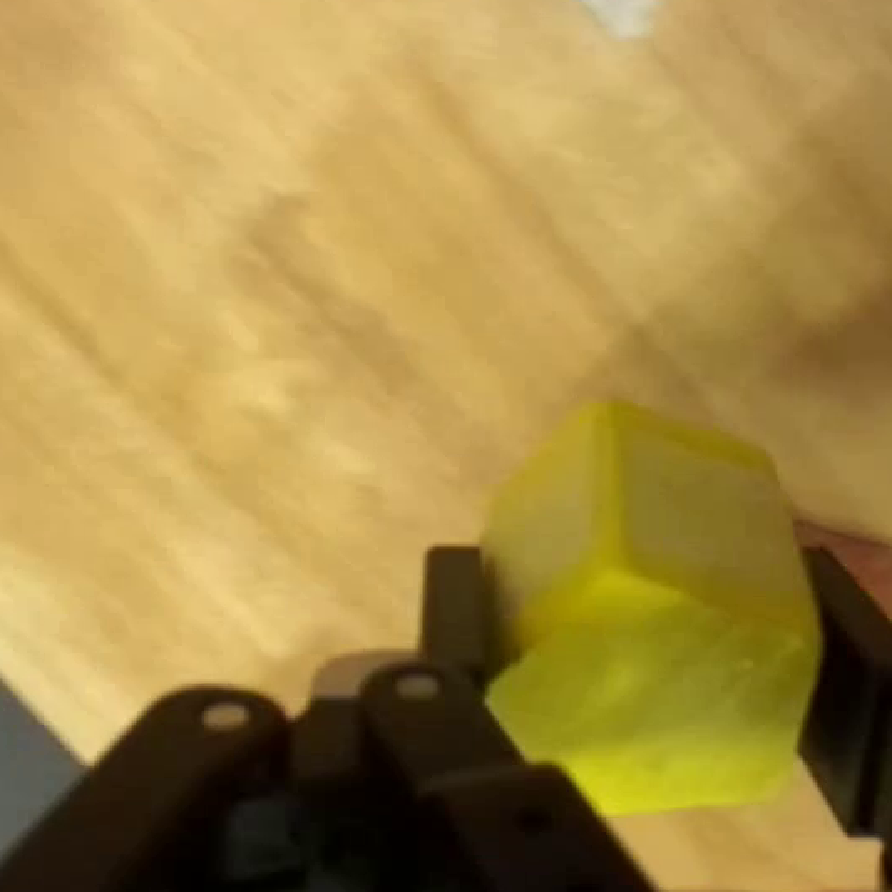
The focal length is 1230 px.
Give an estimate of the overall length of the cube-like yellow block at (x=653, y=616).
5.6 cm
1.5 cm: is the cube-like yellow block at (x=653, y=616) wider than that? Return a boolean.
True
